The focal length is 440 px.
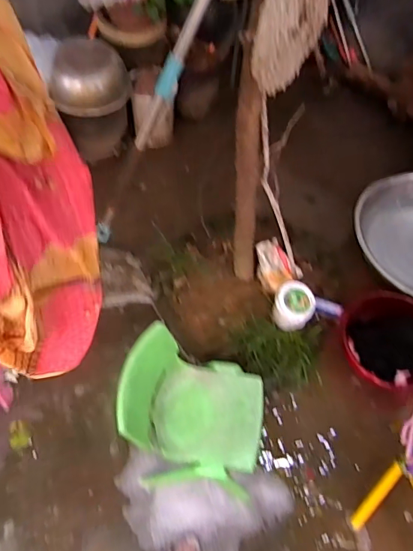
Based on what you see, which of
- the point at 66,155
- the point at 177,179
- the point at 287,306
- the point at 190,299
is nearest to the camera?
the point at 66,155

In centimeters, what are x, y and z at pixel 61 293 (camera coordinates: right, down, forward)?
(-23.8, 3.0, 72.1)

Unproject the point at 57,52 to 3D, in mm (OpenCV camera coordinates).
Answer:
(-573, -856, 1687)

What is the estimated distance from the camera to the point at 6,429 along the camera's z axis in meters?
1.393

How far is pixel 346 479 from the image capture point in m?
1.500

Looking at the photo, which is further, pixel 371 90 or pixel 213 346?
pixel 371 90

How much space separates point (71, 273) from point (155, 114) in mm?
398

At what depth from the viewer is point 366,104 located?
2.182 metres

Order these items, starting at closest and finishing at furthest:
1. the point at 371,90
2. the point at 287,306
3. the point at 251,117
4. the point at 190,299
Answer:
the point at 251,117
the point at 287,306
the point at 190,299
the point at 371,90

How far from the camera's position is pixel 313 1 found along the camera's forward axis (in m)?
0.814

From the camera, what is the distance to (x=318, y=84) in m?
2.221

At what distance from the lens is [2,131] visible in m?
0.448

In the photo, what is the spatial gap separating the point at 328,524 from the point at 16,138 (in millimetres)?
1258

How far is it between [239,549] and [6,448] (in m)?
0.752

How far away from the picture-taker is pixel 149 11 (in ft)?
5.594

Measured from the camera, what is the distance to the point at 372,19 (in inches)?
80.56

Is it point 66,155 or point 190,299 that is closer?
point 66,155

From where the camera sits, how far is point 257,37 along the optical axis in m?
0.810

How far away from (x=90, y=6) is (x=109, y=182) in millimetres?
674

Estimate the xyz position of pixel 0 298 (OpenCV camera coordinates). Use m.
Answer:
(-0.279, 0.031, 0.596)

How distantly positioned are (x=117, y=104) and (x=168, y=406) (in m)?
1.240

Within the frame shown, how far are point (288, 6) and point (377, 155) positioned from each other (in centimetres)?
166.6

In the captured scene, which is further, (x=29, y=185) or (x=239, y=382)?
(x=239, y=382)
